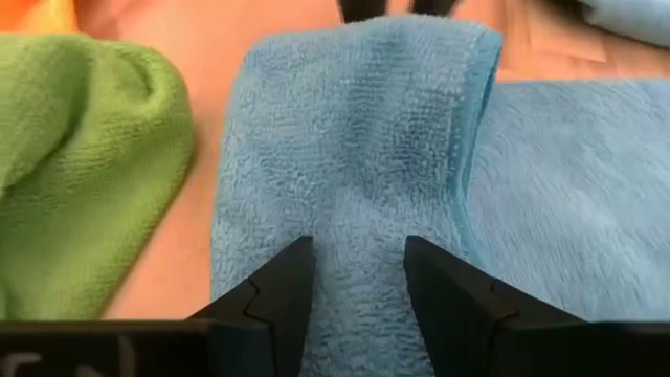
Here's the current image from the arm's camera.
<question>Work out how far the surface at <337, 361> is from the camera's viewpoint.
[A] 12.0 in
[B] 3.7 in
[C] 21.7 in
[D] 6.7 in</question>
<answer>[B] 3.7 in</answer>
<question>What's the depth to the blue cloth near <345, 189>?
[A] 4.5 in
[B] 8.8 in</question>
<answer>[A] 4.5 in</answer>
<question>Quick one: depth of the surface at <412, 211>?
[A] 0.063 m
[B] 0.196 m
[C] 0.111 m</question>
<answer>[C] 0.111 m</answer>
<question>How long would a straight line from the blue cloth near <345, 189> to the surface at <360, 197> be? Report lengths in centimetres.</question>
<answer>0.6 cm</answer>
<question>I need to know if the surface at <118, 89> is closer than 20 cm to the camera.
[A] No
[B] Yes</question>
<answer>[B] Yes</answer>
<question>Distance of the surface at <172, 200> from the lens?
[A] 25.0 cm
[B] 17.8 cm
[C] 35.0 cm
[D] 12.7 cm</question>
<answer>[D] 12.7 cm</answer>
